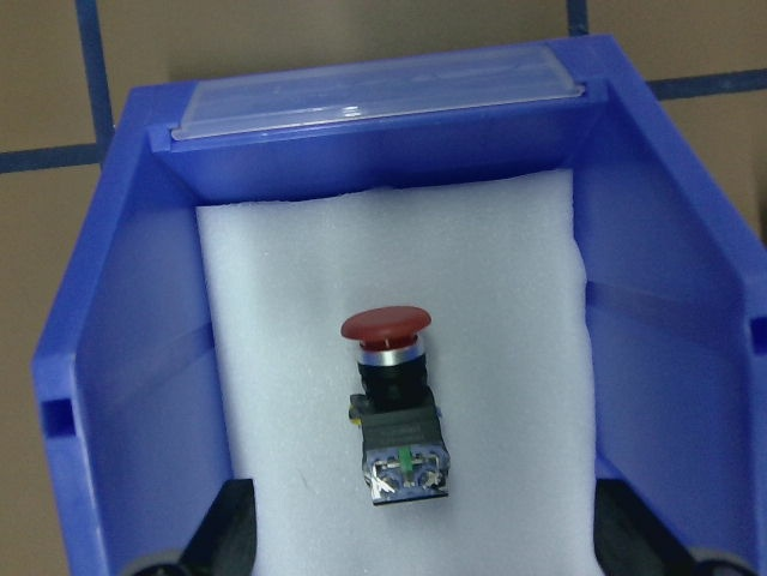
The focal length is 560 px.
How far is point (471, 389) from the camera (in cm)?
25.9
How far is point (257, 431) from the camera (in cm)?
25.8
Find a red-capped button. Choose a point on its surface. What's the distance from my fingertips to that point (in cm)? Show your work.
Where the fingertips would meet: pixel (429, 489), depth: about 16.0 cm
Red-capped button: pixel (381, 329), depth: about 22.2 cm
Forward = object depth - fingertip depth = 22.2 - 16.0 = 6.2 cm
Right of the fingertips: about -1.4 cm
Down from the fingertips: about -4.2 cm
Total distance = sqrt(forward^2 + right^2 + down^2) = sqrt(6.2^2 + (-1.4)^2 + (-4.2)^2) = 7.6 cm
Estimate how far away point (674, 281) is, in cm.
17.9
